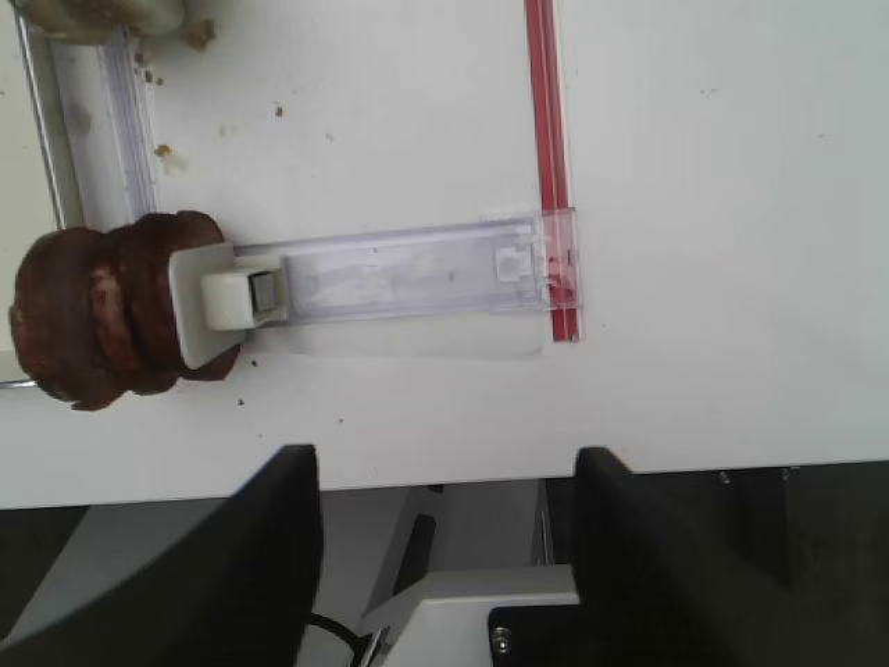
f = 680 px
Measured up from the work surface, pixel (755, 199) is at 0 cm.
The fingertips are 16 cm off the work surface.
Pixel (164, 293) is 6 cm above the work surface.
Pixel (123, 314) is 6 cm above the work surface.
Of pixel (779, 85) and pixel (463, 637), pixel (463, 637) is higher.
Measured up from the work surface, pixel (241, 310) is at 4 cm.
